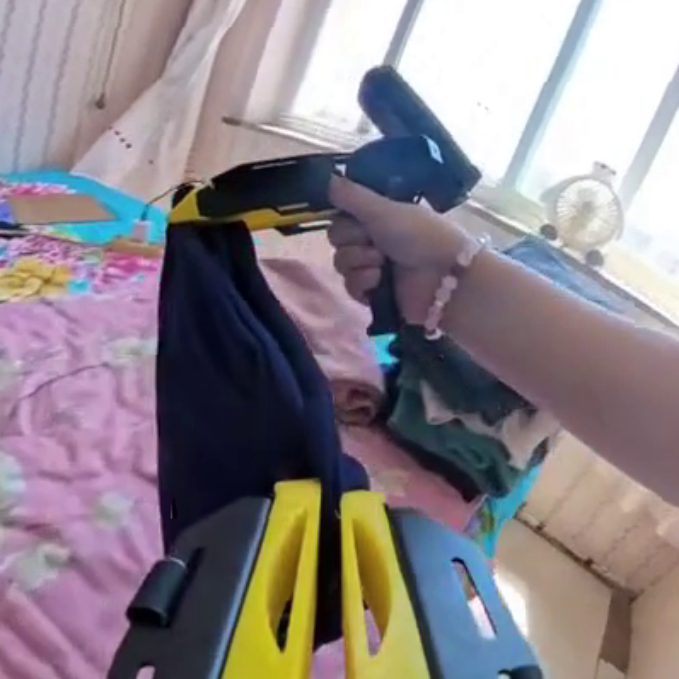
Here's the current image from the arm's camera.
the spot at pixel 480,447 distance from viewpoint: 66.3 cm.
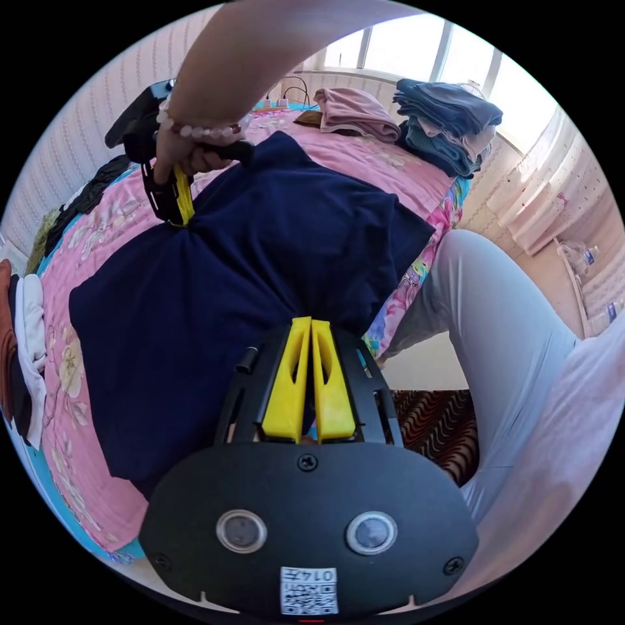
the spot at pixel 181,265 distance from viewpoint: 15.9 cm.
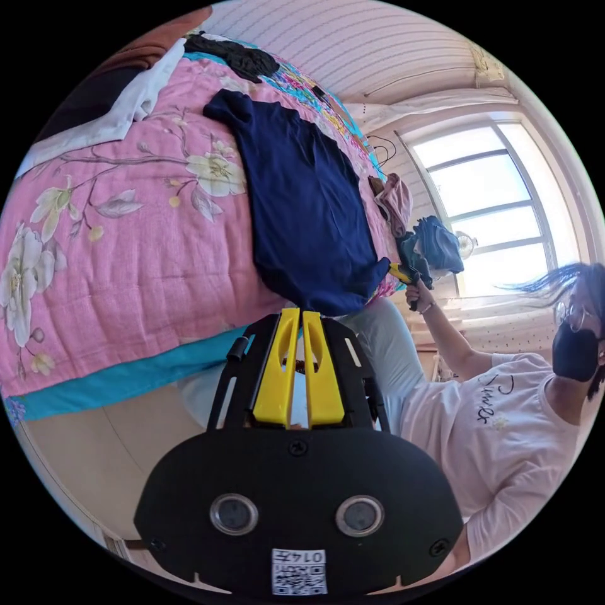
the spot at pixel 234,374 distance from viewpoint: 7.4 cm.
